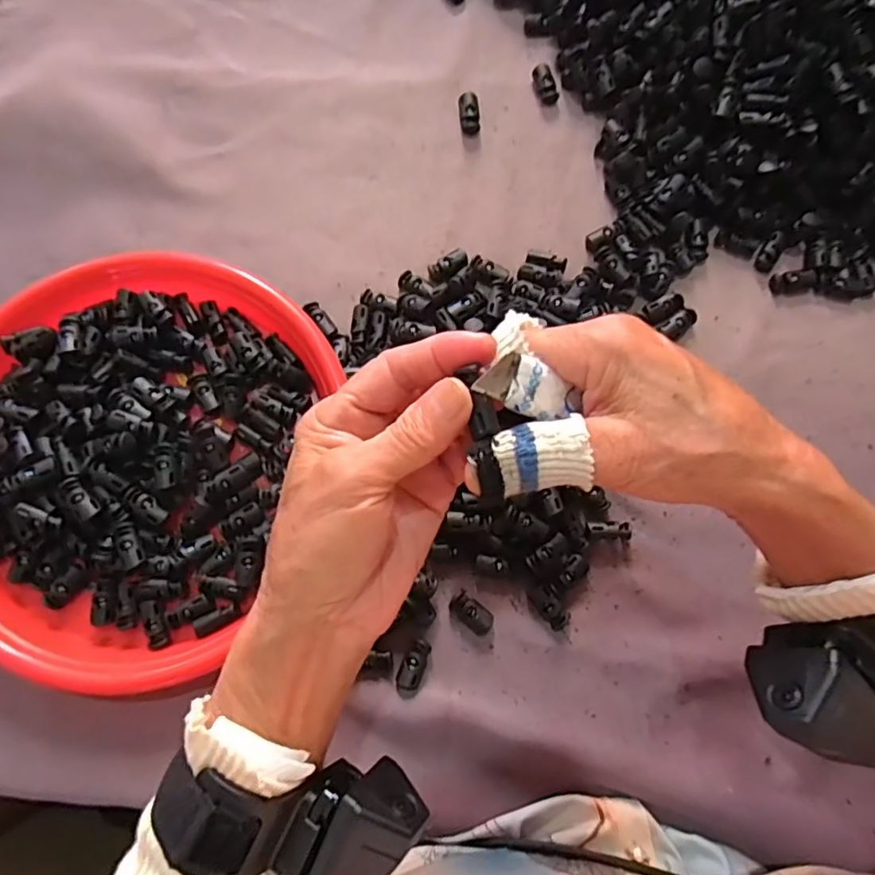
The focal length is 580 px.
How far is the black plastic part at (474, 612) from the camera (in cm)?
35.3
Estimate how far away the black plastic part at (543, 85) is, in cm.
42.6
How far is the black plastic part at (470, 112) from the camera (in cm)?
41.9
